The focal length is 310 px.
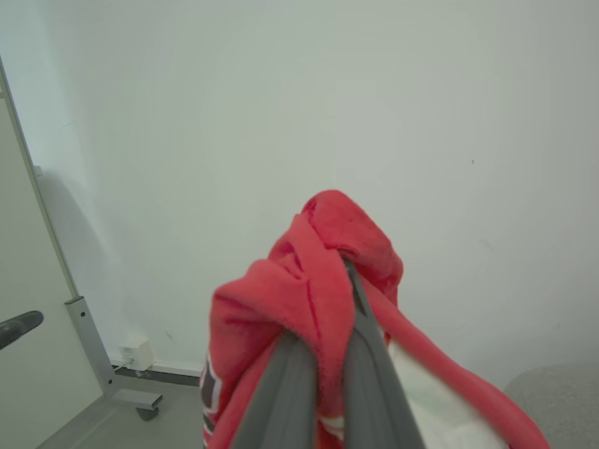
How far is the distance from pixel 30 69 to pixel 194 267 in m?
0.707

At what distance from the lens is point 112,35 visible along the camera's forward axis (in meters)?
0.770

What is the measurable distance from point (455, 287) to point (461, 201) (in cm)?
18.1

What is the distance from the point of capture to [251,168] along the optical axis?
0.718 meters

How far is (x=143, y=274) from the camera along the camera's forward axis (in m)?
0.956

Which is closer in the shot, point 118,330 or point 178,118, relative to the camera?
point 178,118

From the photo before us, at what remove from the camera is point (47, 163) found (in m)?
0.996

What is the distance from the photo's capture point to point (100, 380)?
2.959ft

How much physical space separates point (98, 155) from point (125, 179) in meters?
0.100

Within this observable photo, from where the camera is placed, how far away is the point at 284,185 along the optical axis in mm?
696

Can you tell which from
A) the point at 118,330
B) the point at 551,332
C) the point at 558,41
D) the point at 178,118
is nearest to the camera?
the point at 558,41

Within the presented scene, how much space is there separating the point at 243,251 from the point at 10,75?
859mm

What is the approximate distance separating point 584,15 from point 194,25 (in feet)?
2.308

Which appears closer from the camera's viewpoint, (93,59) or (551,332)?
(551,332)

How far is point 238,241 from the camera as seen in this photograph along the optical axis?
2.578ft

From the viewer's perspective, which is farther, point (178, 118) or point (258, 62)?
point (178, 118)

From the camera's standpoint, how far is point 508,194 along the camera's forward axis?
0.518m

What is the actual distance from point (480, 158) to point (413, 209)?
0.149m

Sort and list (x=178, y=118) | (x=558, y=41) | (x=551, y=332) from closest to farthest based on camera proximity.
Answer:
(x=558, y=41) → (x=551, y=332) → (x=178, y=118)

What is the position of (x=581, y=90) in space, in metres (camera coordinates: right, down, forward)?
(0.446, -0.216, 0.441)

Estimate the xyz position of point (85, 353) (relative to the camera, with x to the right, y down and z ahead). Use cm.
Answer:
(-60.4, 36.7, 88.7)

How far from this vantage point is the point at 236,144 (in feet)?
2.360

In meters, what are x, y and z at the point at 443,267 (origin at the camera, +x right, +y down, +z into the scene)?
(0.294, 0.088, 0.596)
